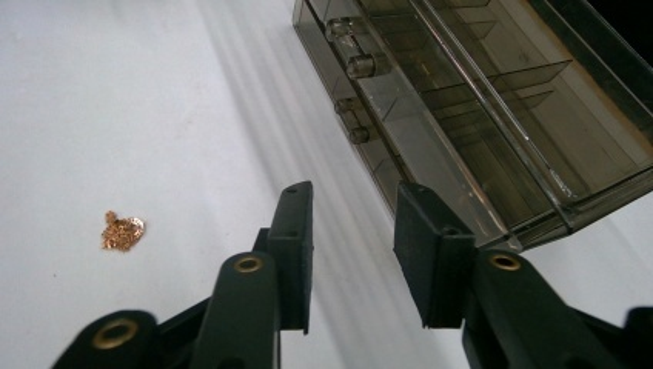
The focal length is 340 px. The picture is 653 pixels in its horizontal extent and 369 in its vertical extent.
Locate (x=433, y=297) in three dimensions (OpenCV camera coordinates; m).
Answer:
(0.024, 0.026, 0.076)

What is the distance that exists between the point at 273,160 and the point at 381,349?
13.2 centimetres

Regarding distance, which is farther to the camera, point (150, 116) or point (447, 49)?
point (150, 116)

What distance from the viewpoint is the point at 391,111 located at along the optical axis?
0.191 metres

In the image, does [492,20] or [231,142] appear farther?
[492,20]

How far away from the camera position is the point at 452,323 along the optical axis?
0.077 metres

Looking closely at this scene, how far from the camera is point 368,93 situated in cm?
20.7

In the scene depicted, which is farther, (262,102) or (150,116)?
(262,102)

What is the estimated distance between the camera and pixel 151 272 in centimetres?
17.6

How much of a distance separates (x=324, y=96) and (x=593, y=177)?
7.74 inches

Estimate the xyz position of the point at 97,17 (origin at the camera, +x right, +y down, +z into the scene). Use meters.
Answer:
(-0.166, -0.121, 0.241)

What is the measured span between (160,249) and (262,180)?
0.232 feet

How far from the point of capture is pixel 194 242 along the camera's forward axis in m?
0.189

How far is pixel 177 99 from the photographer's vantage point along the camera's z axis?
228mm

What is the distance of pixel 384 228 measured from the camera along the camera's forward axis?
220 mm

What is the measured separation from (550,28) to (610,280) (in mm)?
188

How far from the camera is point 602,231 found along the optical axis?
0.868 feet

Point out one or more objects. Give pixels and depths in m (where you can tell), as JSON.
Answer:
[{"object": "chain", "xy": [123, 231]}, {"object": "box", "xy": [493, 116], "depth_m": 0.140}]
